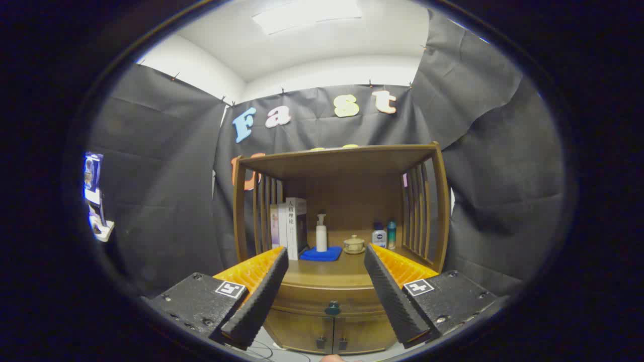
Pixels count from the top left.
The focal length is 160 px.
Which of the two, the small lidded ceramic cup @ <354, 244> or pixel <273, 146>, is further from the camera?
pixel <273, 146>
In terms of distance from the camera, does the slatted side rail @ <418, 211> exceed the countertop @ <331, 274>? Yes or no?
Yes.
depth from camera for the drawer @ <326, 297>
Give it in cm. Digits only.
30.0
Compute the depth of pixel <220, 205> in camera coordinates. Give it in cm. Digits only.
104.2
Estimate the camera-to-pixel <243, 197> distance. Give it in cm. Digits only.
42.3
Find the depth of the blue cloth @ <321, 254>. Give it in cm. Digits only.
55.2
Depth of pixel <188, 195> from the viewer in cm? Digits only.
79.7
